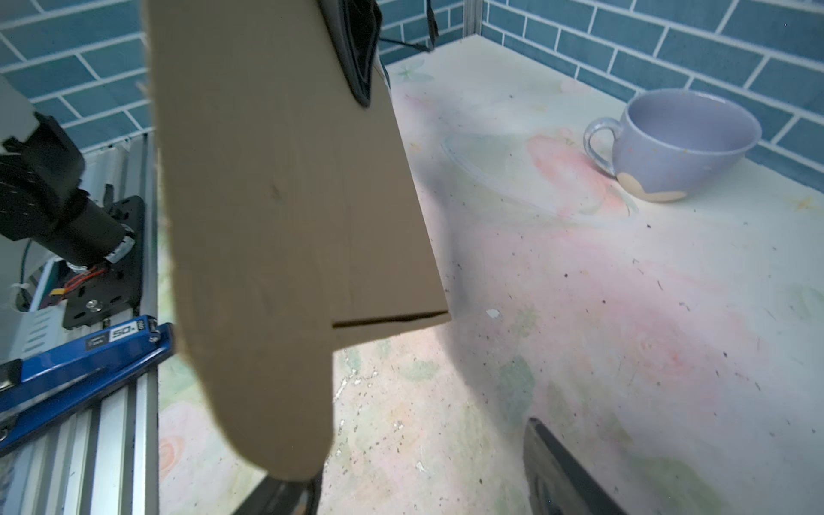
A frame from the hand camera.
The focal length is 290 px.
Lining up the fingers on the box near (275, 200) means moving them 4.0 cm left and 6.6 cm up.
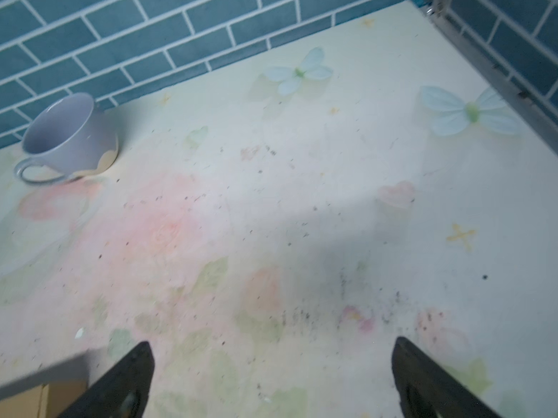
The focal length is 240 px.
Lining up the fingers on the box near (57, 397) means moving them 19.5 cm left and 15.5 cm down.
